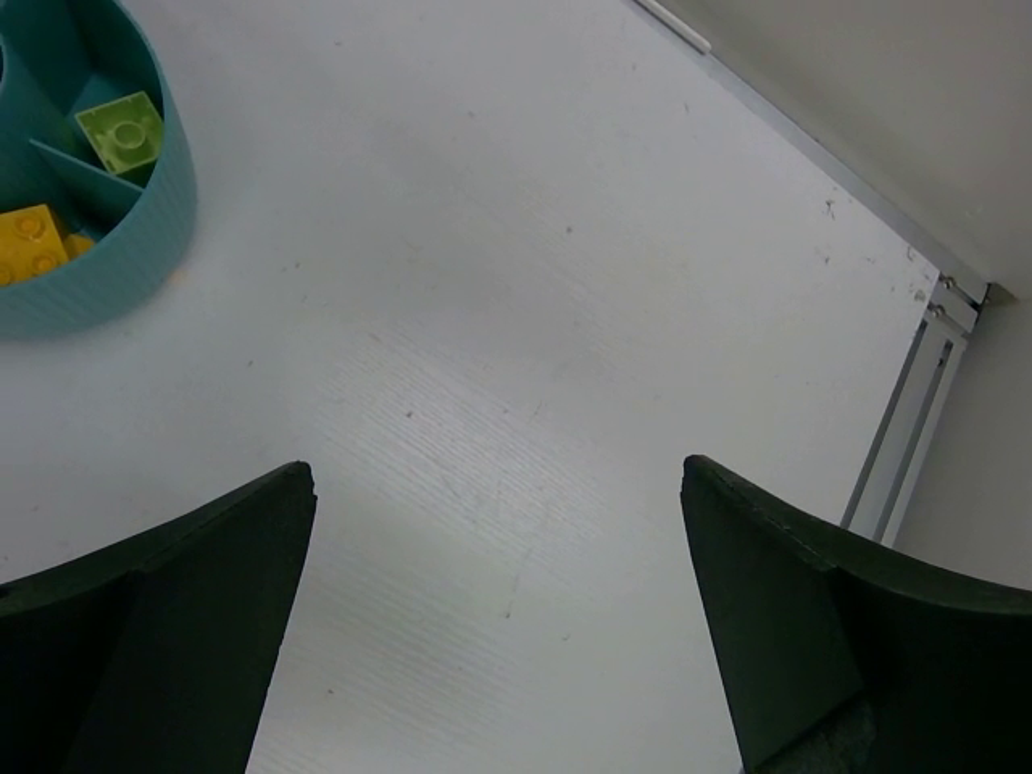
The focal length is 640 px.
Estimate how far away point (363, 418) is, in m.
0.346
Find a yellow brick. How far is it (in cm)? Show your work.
Pixel: (34, 250)
Endpoints: (19, 209), (36, 275)
Apparent span = √((36 - 19)² + (275 - 209)²) = 68 px
Physical span ≈ 2.5 cm
Depth = focal length × physical span / apparent span = 640 × 2.5 / 68 = 23.5 cm
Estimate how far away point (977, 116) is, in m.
0.422
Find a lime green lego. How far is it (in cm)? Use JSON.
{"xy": [123, 129], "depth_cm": 28.5}
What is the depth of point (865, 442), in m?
0.445
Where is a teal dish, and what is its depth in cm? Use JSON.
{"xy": [73, 55], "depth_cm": 28.6}
